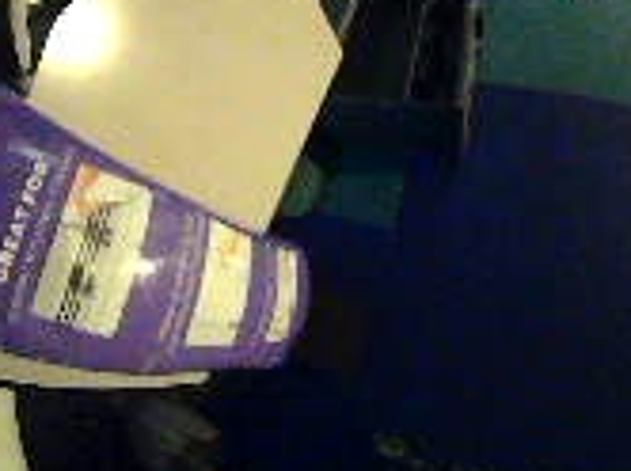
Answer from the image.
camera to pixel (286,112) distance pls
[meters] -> roughly 0.533 meters
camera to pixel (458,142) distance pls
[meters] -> roughly 1.138 meters
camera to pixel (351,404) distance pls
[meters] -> roughly 1.404 meters
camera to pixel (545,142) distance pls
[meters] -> roughly 1.154 meters
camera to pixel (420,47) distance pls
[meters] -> roughly 1.025 meters
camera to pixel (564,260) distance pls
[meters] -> roughly 1.056 meters
